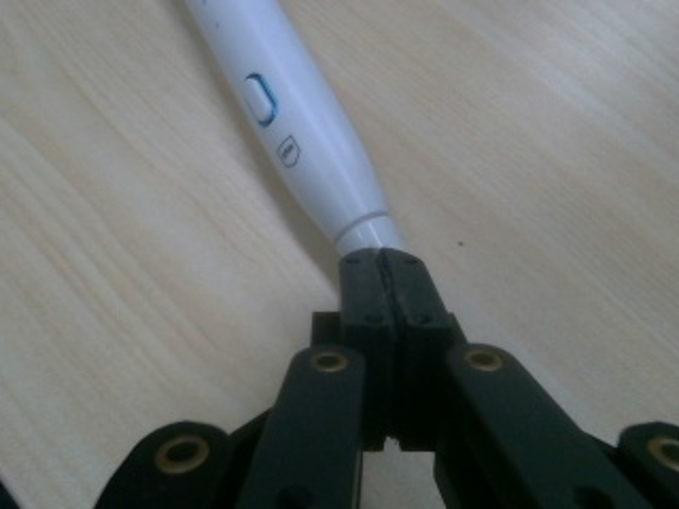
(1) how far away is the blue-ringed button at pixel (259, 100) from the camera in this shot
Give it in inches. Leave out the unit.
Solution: 4.5
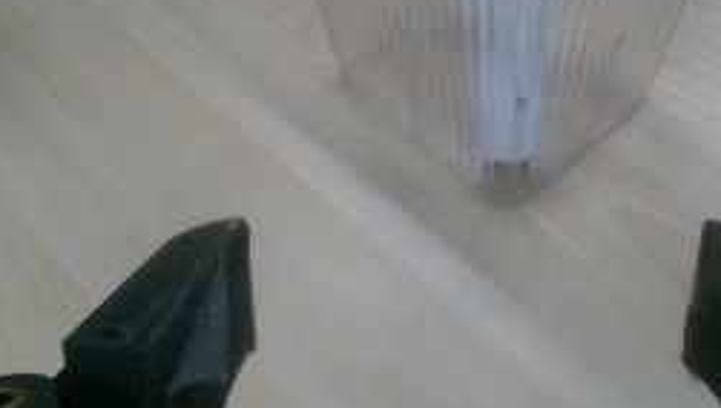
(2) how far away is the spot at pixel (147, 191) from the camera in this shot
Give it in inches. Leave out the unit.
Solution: 9.4
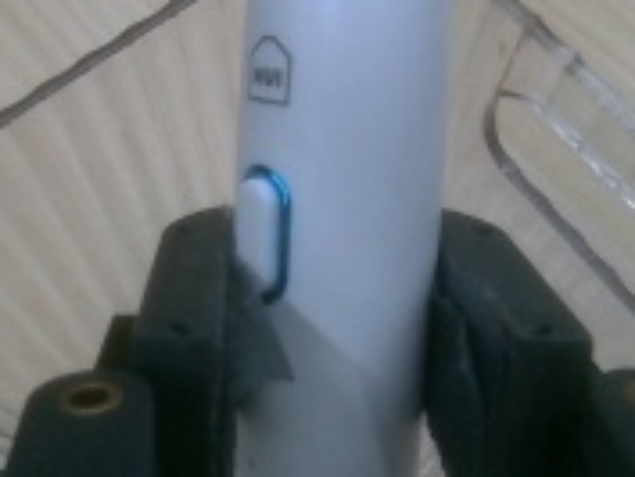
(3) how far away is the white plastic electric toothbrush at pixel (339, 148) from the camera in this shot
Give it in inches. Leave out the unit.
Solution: 3.3
